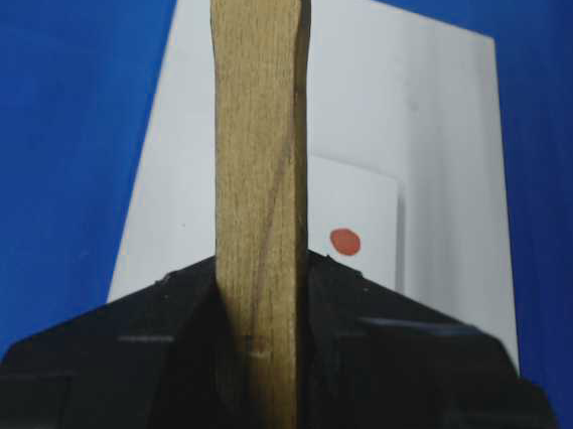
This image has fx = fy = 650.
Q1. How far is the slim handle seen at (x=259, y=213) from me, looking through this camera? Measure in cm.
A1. About 12.1 cm.

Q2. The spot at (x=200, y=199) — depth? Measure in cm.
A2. 34.1 cm or so.

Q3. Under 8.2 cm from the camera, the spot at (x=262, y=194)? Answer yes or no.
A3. no

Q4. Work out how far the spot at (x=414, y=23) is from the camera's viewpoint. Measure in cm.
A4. Somewhere near 44.6 cm.

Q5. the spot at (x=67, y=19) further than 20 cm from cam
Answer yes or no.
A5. yes

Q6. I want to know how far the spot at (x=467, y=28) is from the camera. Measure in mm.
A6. Approximately 460 mm.

